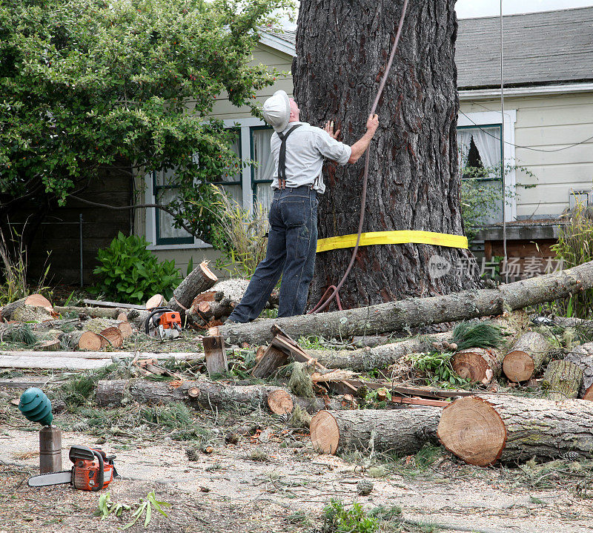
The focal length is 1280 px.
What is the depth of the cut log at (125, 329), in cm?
1239.1
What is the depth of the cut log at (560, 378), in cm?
801.6
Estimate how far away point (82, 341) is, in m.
11.422
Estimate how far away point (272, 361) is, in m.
7.914
